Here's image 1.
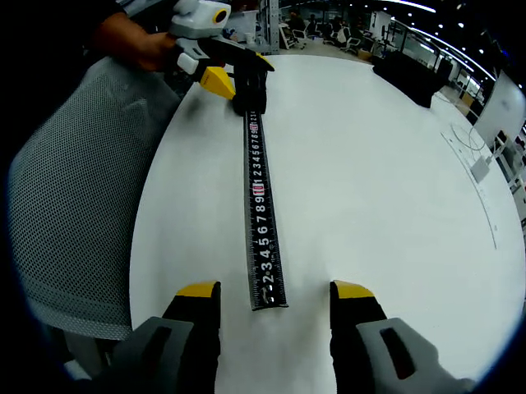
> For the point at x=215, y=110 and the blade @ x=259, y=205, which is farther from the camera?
The point at x=215, y=110.
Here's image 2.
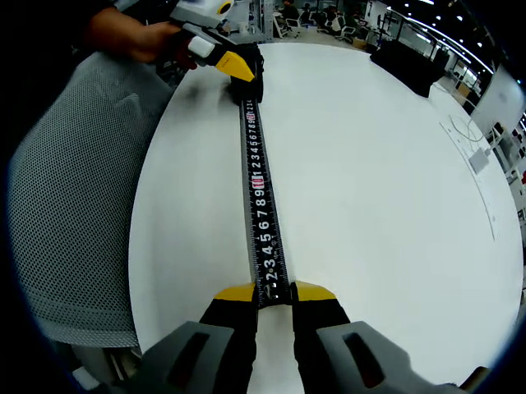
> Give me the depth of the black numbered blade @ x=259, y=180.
Approximately 156 mm.
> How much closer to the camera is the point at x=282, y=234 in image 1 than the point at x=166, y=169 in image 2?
29 mm.
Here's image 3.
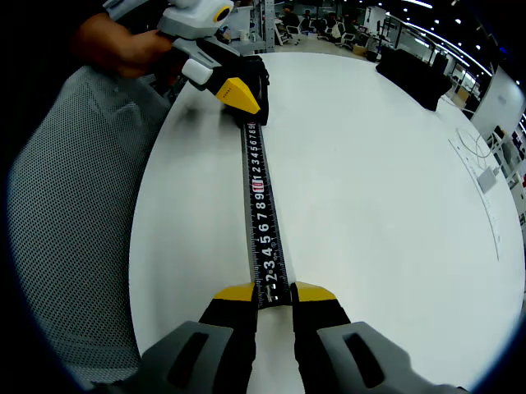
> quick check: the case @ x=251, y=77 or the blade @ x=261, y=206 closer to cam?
The blade.
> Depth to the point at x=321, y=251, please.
Approximately 138 mm.
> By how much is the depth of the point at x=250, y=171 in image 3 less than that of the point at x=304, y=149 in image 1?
38 mm.
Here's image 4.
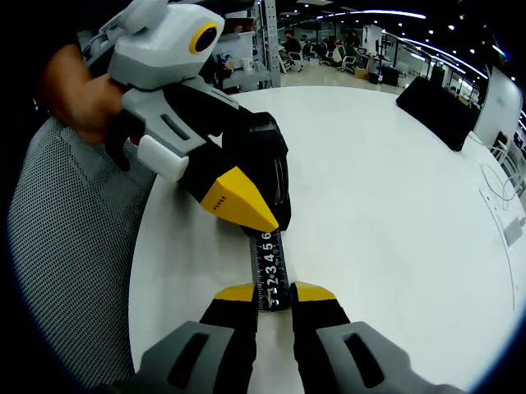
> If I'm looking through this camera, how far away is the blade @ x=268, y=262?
Approximately 119 mm.
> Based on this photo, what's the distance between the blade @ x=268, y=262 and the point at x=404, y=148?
Approximately 284 mm.
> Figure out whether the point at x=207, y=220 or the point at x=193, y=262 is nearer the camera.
The point at x=193, y=262.
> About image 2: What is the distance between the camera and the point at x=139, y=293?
Approximately 121 mm.
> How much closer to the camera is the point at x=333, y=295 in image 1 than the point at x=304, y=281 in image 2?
38 mm.
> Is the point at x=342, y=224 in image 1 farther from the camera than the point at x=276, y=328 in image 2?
Yes.
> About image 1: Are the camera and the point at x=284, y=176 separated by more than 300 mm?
No.
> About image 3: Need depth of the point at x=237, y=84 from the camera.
Approximately 152 mm.
